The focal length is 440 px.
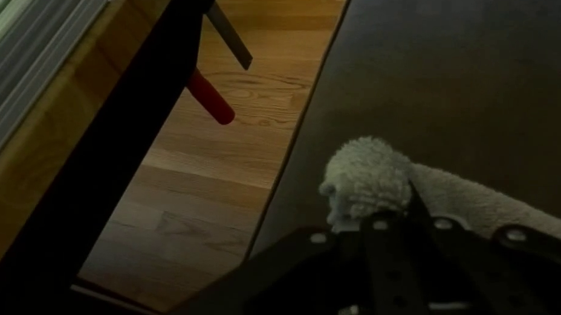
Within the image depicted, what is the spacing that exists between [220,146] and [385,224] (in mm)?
1136

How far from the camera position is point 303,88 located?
123.9cm

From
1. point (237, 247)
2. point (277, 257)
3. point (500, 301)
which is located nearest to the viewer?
point (500, 301)

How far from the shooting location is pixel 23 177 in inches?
10.18

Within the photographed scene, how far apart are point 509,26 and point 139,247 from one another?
100.4cm

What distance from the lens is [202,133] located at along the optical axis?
1.294 meters

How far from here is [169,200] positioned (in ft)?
3.990

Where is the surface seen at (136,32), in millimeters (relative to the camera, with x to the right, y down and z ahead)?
(-98, -85, 308)

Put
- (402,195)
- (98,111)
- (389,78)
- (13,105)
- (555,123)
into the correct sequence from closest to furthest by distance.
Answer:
(402,195)
(13,105)
(98,111)
(555,123)
(389,78)

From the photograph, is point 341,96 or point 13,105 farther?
point 341,96

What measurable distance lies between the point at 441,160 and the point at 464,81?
0.104m

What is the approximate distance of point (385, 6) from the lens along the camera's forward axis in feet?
1.895

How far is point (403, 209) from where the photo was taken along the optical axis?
0.471 feet

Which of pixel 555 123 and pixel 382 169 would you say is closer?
pixel 382 169

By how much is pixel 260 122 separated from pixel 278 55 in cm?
24.2

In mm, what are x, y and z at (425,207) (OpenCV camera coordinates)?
(46, 16, 140)

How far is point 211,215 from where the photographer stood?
1.140m

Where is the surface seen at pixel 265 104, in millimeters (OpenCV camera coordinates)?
(-43, -150, 1261)

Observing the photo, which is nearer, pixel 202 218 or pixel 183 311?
pixel 183 311

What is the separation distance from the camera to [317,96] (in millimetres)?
547

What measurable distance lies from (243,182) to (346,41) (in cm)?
64.7

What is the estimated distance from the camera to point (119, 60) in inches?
11.85

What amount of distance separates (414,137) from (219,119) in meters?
0.210
